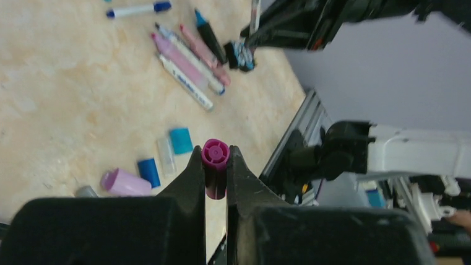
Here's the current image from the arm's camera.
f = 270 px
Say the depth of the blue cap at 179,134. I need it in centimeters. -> approximately 32.1 cm
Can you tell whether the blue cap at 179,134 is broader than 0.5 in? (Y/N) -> Y
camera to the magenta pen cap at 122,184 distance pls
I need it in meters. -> approximately 0.246 m
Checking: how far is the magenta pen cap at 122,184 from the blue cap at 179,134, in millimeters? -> approximately 95 mm
